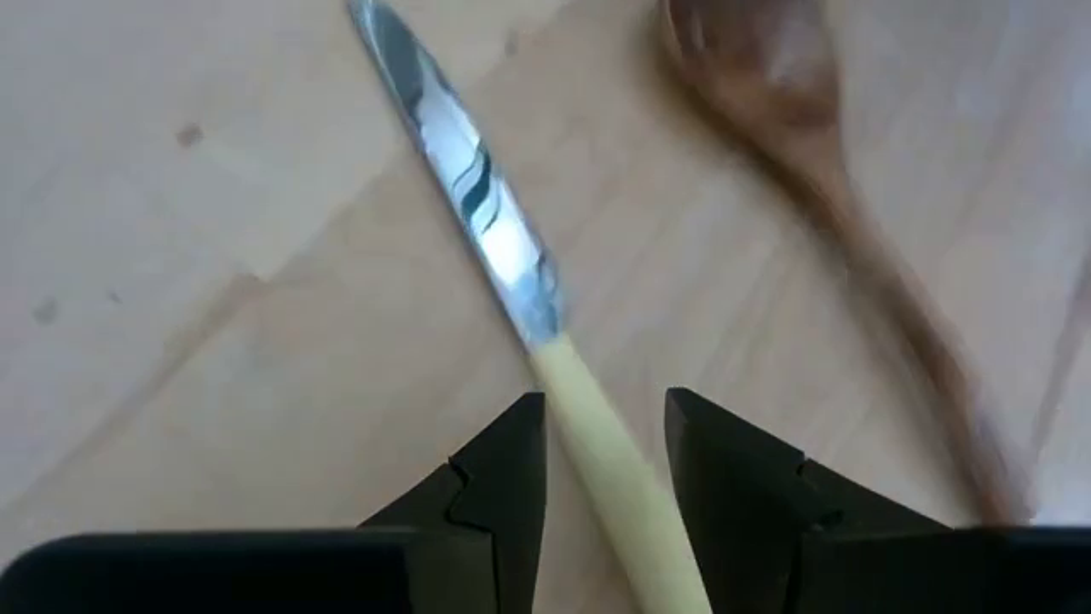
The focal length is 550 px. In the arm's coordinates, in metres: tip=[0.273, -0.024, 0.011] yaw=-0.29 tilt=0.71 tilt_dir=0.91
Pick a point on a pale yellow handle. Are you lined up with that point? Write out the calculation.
Pale yellow handle: pixel (590, 417)
Where the gripper would land if it went straight down: (566, 421)
Error right in the image: about 0.006 m
Error up in the image: about 0.001 m
Image right, in the arm's axes = (cos(yaw), sin(yaw)) = (cos(-0.29), sin(-0.29)) = (0.958, -0.286)
Image up, in the arm's axes = (-sin(yaw), cos(yaw)) = (0.286, 0.958)
Move = error right * image right + error up * image up = 0.006 * (0.958, -0.286) + 0.001 * (0.286, 0.958) = (0.006, -0.001) m
New position = tip + move = (0.273, -0.024) + (0.006, -0.001) = (0.279, -0.025) m
Distance to move = sqrt(0.006^2 + (-0.001)^2) = 0.006 m
Lined up (within 0.02 m)? 0.006 < 0.02, so yes
